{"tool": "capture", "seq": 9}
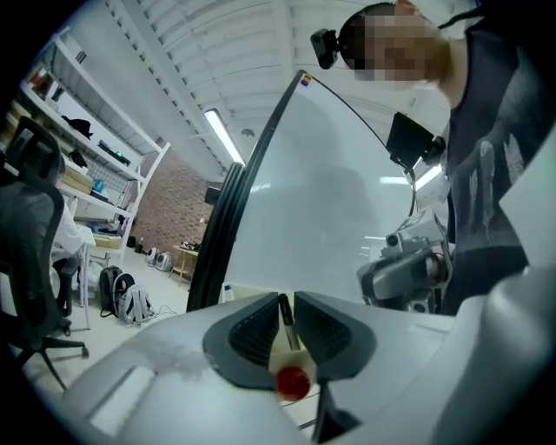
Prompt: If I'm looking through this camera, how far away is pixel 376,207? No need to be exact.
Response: By my estimate, pixel 376,207 is 15 in from the camera.

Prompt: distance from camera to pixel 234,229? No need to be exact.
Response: Pixel 234,229 lies at roughly 7 in from the camera.

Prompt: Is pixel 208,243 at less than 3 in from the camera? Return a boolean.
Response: False

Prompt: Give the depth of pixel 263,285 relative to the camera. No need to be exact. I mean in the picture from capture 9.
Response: Pixel 263,285 sits 7 in from the camera.

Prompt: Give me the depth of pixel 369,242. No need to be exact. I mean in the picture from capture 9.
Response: The distance between the lens and pixel 369,242 is 13 in.

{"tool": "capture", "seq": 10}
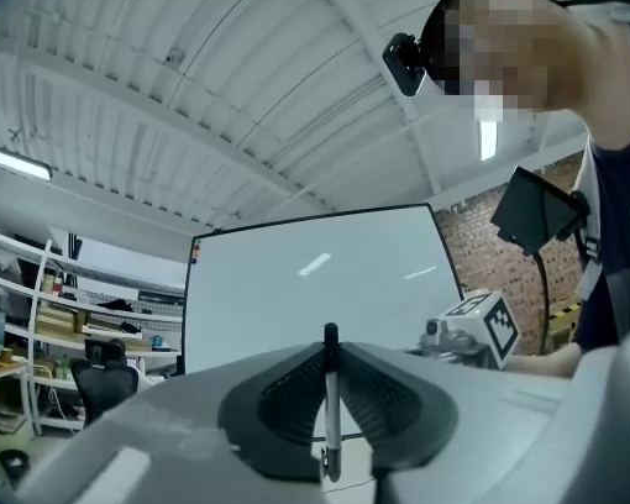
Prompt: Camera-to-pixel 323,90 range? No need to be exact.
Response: Pixel 323,90 sits 47 in from the camera.

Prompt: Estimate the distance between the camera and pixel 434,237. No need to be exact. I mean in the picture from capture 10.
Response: Pixel 434,237 sits 28 in from the camera.

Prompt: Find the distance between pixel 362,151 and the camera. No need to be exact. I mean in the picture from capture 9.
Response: Relative to the camera, pixel 362,151 sits at a depth of 15 in.

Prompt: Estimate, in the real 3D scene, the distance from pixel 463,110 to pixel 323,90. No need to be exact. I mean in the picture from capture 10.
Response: The vector from pixel 463,110 to pixel 323,90 has a length of 54 in.

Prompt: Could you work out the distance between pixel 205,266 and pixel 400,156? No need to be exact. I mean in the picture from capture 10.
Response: The distance of pixel 205,266 from pixel 400,156 is about 85 in.

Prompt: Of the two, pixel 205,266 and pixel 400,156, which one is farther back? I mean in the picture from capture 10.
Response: Of pixel 205,266 and pixel 400,156, the more remote from the camera is pixel 400,156.

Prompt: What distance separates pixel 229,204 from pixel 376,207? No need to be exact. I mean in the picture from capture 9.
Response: Measured in 3D, the distance from pixel 229,204 to pixel 376,207 is 17 in.

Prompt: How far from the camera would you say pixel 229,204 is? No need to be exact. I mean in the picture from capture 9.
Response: Measured from the camera, pixel 229,204 is 7 in away.

